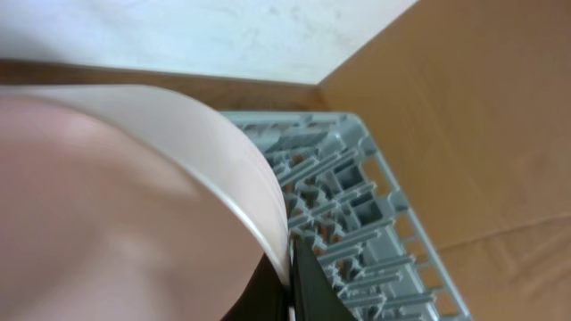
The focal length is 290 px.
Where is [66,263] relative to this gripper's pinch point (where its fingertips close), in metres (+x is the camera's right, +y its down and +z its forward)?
(-0.098, 0.012, 0.035)

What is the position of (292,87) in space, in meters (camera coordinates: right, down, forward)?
(0.018, -0.141, 0.571)

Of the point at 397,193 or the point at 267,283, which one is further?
the point at 397,193

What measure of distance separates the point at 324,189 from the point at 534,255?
346mm

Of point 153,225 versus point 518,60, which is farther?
point 518,60

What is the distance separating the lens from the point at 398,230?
1.414 feet

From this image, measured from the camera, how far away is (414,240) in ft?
1.372

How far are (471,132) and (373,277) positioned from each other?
0.973ft

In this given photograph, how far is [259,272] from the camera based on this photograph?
73 millimetres

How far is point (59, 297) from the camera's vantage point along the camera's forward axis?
12.6 centimetres

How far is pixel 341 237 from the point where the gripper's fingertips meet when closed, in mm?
343

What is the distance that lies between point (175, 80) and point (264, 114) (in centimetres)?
15.5

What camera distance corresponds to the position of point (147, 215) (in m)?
0.146

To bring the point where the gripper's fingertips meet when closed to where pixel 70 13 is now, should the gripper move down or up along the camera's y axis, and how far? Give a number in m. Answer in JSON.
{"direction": "up", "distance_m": 0.158}

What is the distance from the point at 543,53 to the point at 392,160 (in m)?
0.267

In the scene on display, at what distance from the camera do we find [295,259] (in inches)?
3.09

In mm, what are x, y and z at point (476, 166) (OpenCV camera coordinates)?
(321, 12, 476)

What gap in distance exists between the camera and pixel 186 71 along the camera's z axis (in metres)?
0.389

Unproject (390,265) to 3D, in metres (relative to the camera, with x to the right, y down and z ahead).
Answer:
(0.148, 0.146, 0.397)

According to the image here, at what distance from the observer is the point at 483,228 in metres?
0.484

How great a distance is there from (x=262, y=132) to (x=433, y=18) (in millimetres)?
384

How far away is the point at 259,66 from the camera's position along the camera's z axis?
0.465 m

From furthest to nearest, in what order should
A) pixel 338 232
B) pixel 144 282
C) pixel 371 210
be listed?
pixel 371 210
pixel 338 232
pixel 144 282

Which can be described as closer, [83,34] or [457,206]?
[83,34]

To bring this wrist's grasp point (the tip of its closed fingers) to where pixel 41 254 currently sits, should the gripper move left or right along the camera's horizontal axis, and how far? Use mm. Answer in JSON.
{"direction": "left", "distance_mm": 104}

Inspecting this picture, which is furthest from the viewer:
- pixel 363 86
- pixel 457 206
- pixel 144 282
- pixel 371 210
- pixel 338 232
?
pixel 363 86

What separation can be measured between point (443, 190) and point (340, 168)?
199 mm
